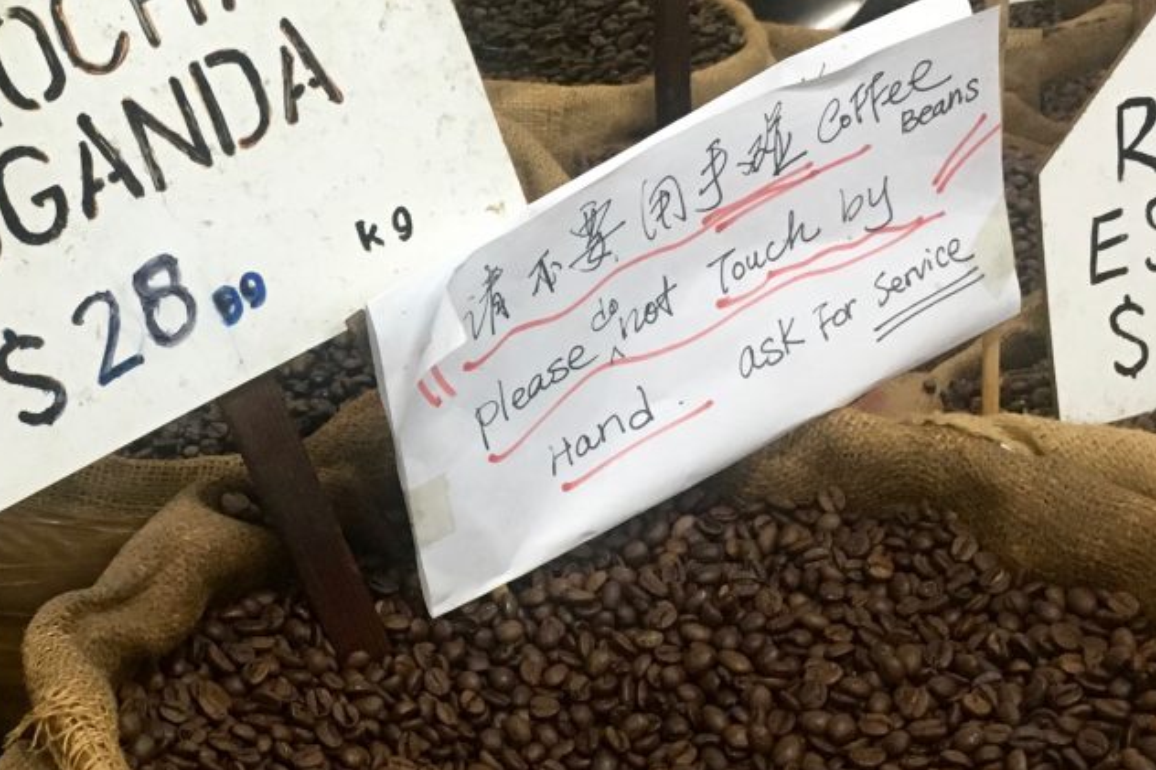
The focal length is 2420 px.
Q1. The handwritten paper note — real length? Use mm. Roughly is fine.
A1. 244

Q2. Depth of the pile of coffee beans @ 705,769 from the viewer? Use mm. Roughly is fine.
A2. 783

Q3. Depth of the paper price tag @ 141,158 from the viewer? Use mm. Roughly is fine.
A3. 725

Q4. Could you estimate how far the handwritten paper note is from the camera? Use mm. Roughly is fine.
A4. 841

